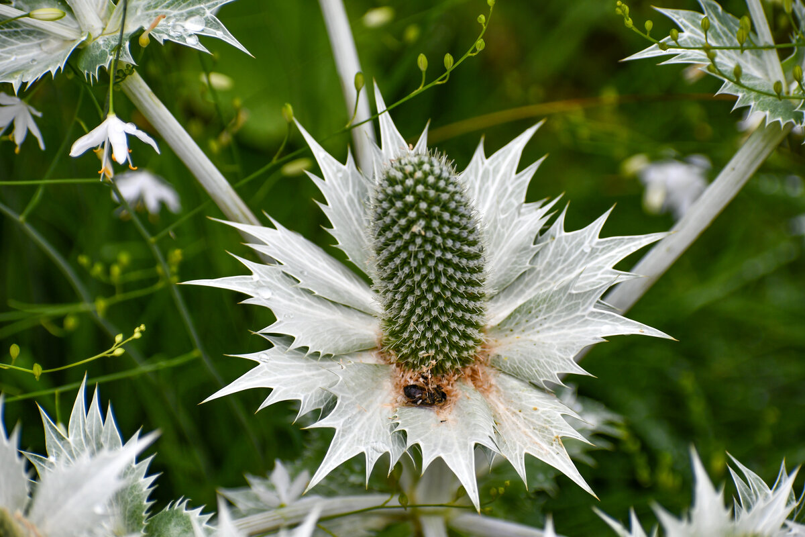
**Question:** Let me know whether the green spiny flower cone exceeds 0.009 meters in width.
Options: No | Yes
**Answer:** Yes

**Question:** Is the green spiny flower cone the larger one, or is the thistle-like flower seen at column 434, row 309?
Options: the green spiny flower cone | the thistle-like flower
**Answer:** the thistle-like flower

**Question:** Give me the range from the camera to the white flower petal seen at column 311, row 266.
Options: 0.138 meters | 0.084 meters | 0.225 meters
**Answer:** 0.138 meters

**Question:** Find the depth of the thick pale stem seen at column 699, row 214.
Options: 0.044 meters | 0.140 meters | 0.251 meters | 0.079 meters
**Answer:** 0.140 meters

